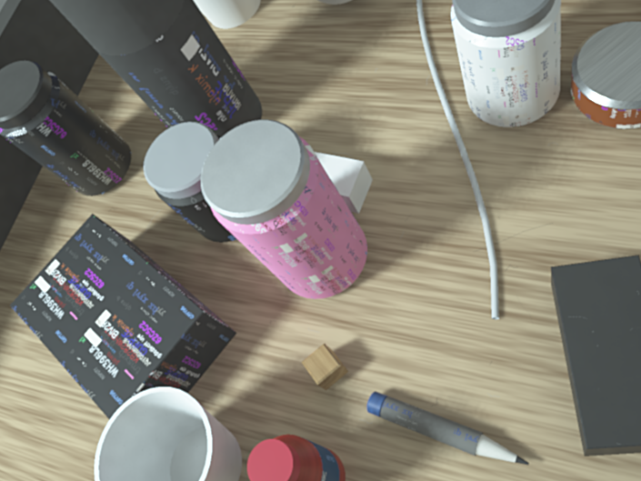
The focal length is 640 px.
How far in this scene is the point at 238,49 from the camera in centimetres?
67.8

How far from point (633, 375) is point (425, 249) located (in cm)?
18.0

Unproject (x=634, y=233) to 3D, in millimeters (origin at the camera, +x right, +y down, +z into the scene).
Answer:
(232, -5, 465)

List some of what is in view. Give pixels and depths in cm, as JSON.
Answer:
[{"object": "marker", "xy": [438, 427], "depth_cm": 43.7}, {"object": "cup", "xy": [165, 451], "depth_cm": 49.9}, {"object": "jar", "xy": [284, 208], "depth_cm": 39.9}, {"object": "box", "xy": [615, 359], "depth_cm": 39.9}]

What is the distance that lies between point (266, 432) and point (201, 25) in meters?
0.331

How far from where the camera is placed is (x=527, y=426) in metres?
0.434

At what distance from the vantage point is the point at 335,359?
1.559ft

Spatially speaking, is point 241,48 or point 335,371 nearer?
point 335,371

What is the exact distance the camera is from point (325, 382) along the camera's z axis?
47.8 centimetres

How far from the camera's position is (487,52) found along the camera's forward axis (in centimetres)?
45.1

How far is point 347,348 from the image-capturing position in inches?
19.66

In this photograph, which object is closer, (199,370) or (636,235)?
(636,235)

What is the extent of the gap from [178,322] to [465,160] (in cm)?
26.7

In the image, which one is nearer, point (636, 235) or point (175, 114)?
point (636, 235)

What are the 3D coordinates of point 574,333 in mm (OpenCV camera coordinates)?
(166, 61, 413)

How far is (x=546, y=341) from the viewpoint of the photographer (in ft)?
1.487

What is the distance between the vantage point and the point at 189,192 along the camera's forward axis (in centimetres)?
49.9

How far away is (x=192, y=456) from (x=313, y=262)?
0.603ft
